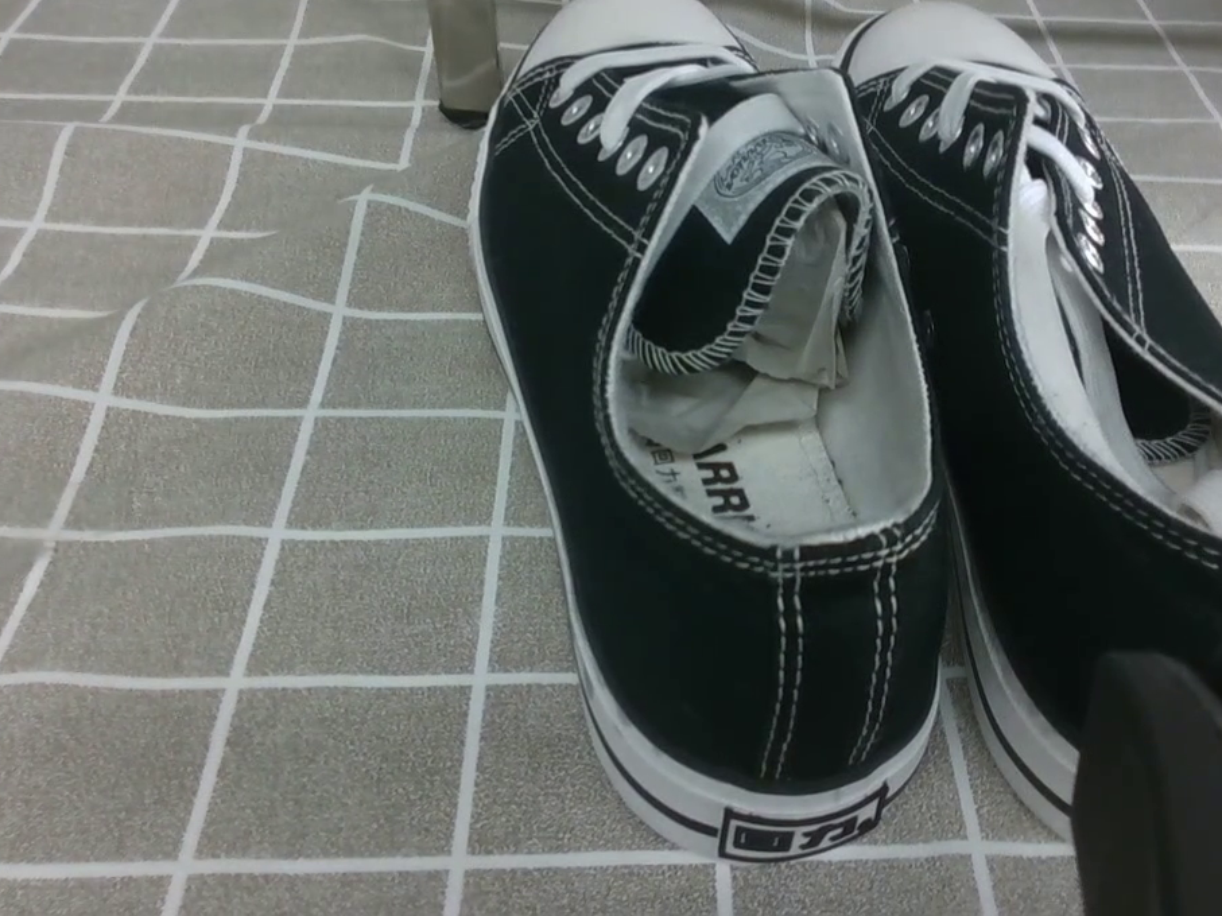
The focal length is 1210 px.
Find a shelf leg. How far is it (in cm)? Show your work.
Location: (458, 27)
Edge pixels: (432, 39), (498, 33)
Span in the image = √((498 − 432)² + (39 − 33)²) = 66 px
Actual span ≈ 2.0 cm
Depth = focal length × actual span ÷ span in the image = 1210 × 2.0 ÷ 66 = 36.7 cm
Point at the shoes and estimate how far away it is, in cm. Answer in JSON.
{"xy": [738, 647], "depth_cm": 18.6}
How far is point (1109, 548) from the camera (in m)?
0.201
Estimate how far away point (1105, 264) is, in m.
0.257
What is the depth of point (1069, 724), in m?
0.218
